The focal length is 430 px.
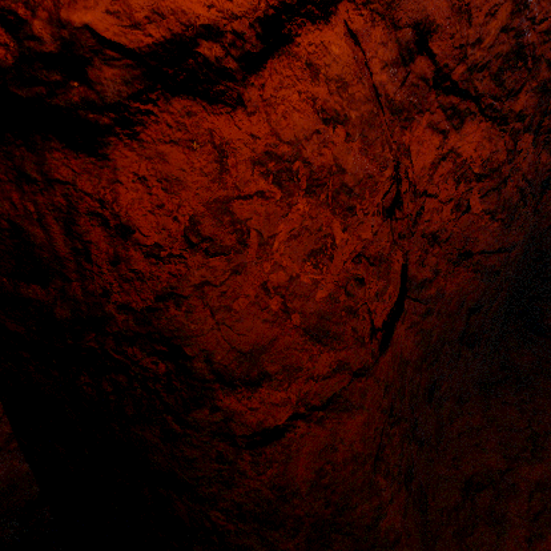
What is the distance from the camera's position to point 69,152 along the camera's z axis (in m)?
1.00

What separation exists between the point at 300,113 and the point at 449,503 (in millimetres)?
1694

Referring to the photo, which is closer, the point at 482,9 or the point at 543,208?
the point at 482,9

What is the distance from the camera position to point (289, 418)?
4.37 feet

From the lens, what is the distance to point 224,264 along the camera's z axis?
3.97 feet

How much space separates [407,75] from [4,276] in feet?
4.96

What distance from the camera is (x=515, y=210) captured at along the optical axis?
7.55 ft

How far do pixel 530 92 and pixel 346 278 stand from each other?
4.81ft

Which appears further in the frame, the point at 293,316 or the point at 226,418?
the point at 293,316

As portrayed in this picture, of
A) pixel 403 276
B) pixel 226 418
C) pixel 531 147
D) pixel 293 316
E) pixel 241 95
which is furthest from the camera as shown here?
pixel 531 147

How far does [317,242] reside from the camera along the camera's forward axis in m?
1.44

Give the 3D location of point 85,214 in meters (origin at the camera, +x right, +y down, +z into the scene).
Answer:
(-0.47, -0.15, 1.07)

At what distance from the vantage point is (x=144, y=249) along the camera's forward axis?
1117 millimetres

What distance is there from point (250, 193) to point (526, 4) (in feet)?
5.22

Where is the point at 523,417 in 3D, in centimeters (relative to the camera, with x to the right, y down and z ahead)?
(129, 73, 221)

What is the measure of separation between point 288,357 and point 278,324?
0.36 feet

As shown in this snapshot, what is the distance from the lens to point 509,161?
214cm

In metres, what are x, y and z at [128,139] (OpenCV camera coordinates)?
(-0.35, -0.33, 1.03)

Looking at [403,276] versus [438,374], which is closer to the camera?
[403,276]

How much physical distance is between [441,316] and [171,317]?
1.44 meters

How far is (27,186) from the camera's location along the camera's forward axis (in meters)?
1.03

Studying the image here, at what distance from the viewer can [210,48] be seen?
108cm

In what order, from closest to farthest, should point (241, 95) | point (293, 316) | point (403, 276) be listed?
point (241, 95), point (293, 316), point (403, 276)
